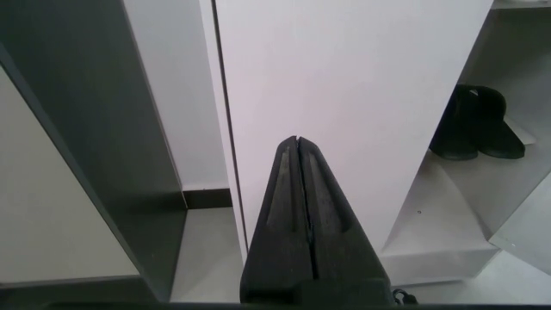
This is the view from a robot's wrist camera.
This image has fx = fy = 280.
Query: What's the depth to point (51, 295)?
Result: Roughly 625 mm
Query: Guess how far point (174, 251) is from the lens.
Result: Roughly 713 mm
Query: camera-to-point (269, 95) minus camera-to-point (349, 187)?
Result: Roughly -104 mm
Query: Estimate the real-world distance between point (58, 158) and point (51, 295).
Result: Roughly 471 mm
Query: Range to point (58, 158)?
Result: Roughly 353 mm
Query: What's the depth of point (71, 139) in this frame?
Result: Roughly 360 mm
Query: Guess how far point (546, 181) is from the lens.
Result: Roughly 463 mm
